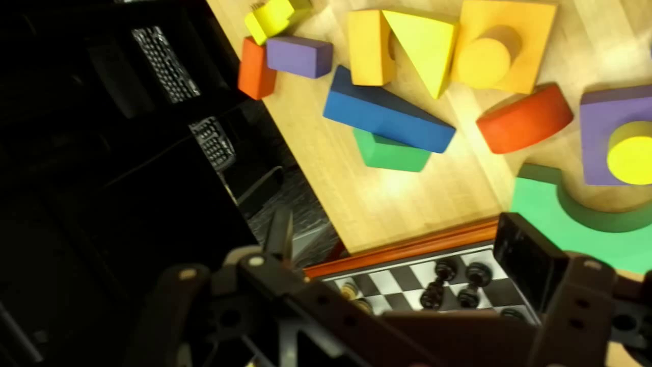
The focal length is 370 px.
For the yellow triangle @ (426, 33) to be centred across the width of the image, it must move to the left.
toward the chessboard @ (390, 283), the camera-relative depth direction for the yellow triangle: farther
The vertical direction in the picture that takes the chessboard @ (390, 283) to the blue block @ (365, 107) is up.
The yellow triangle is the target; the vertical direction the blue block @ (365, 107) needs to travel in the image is up.
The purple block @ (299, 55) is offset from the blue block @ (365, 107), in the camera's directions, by 3 inches to the left, 3 inches up and 1 inch forward.
